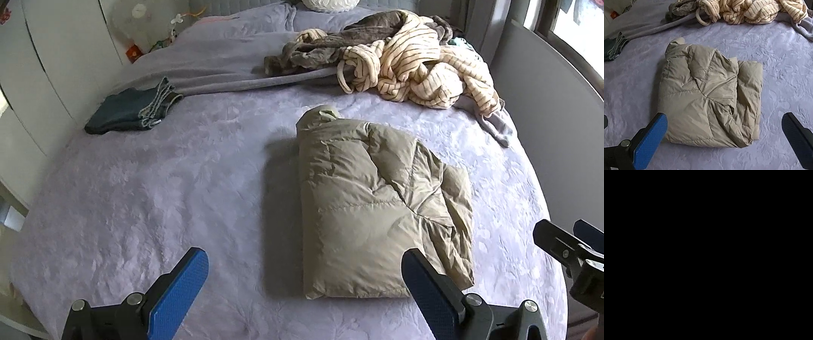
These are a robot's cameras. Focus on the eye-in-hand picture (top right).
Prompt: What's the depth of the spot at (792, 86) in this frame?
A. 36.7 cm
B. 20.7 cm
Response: A

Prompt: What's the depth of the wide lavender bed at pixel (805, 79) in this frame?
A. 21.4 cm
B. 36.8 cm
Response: B

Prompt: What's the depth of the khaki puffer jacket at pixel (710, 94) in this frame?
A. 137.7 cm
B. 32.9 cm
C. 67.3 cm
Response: B

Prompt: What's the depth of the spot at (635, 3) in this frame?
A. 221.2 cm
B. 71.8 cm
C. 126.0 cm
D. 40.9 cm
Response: C

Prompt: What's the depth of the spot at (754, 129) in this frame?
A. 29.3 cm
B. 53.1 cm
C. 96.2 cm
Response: A

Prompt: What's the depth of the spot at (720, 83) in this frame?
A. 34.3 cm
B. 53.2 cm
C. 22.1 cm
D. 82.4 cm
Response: A

